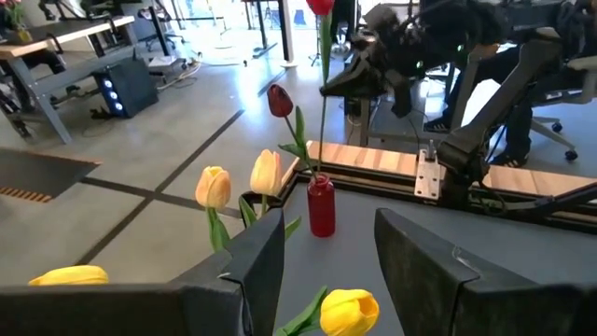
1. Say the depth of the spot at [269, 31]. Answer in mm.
4532 millimeters
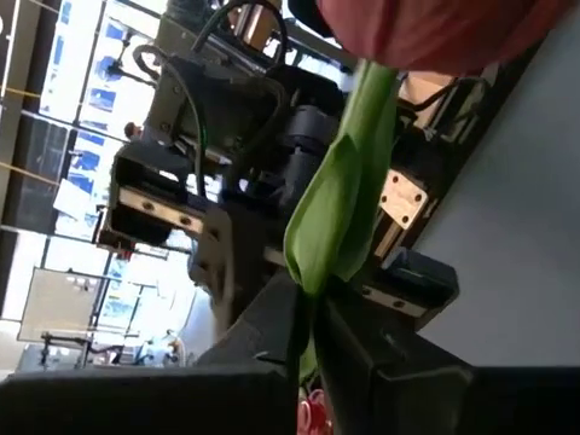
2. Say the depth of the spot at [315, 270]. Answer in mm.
95 millimeters
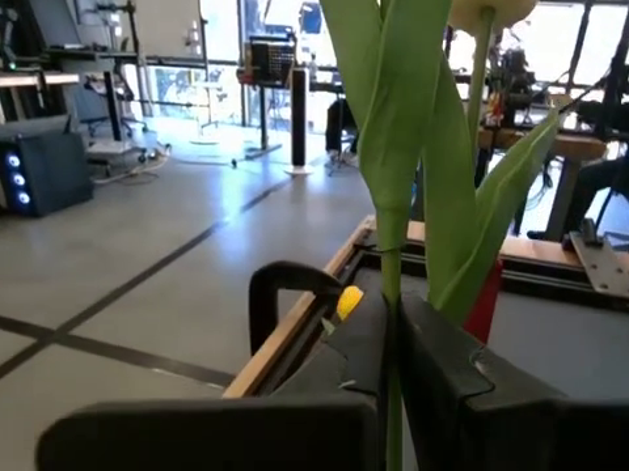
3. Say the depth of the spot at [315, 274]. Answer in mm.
451 millimeters
